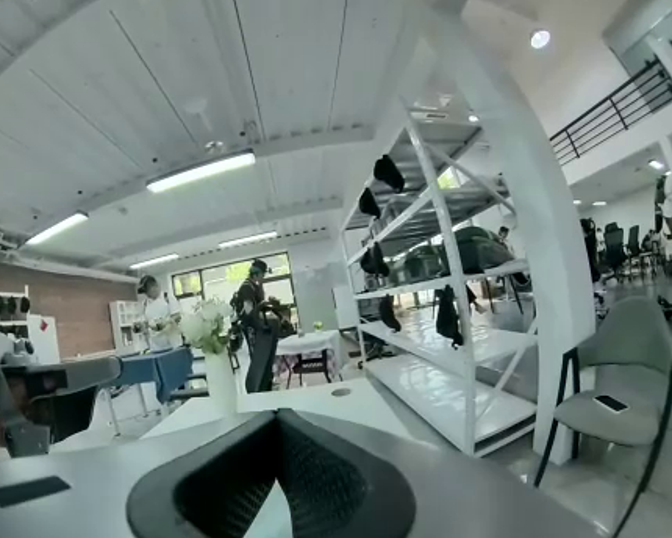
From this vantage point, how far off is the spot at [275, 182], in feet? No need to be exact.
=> about 11 ft
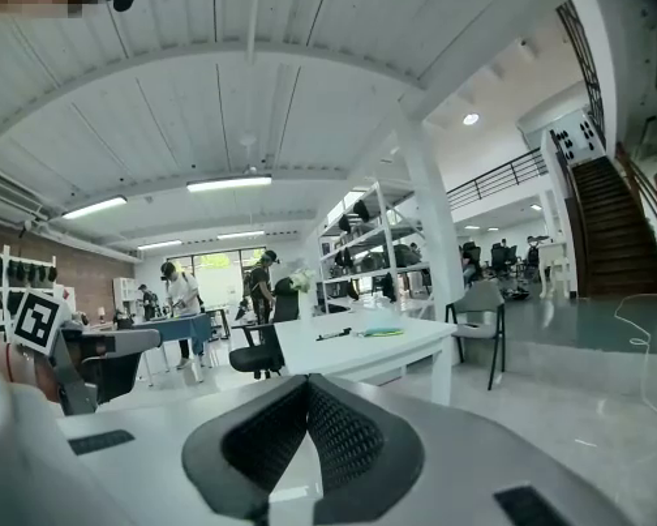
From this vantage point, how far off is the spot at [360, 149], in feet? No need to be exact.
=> about 9 ft
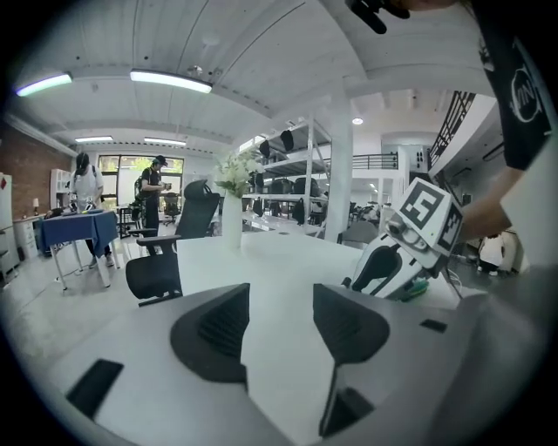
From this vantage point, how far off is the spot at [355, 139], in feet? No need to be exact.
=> about 17 ft
